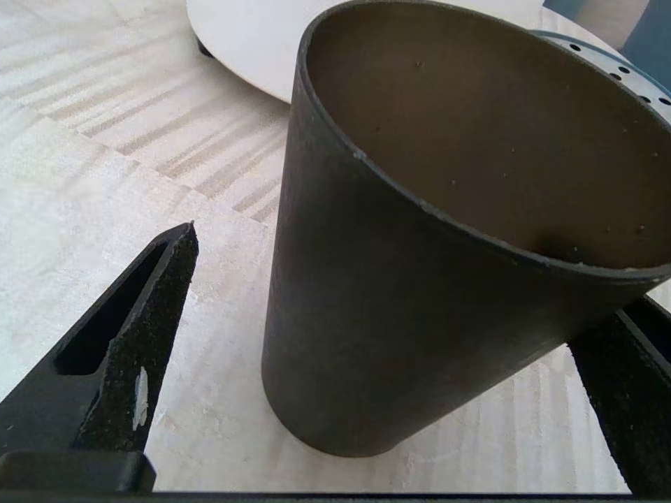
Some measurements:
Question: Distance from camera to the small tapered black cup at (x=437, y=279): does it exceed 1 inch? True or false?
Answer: True.

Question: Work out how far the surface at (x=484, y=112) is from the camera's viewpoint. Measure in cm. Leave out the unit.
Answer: 15.9

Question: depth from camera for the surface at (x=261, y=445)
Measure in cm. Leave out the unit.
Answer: 15.2

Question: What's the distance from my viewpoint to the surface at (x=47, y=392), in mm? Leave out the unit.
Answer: 95

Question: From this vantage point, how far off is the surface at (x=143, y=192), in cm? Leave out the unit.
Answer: 21.2

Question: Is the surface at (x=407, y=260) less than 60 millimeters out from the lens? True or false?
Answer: False.

